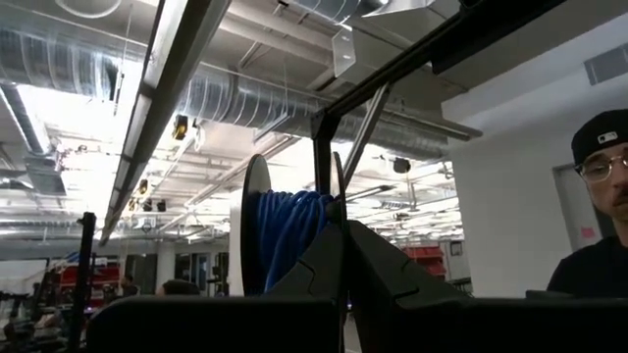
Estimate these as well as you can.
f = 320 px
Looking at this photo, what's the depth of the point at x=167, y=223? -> 218.0 in
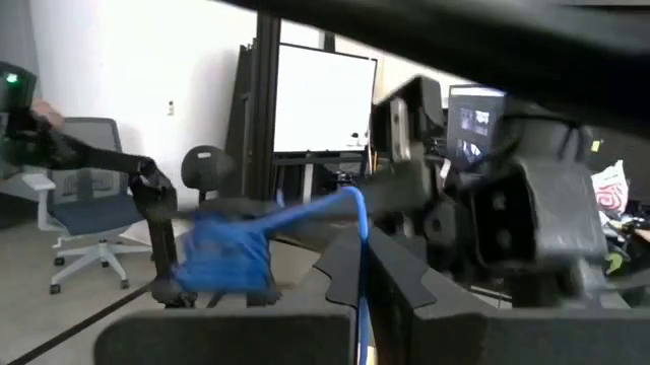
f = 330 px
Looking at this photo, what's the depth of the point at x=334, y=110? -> 118.7 in
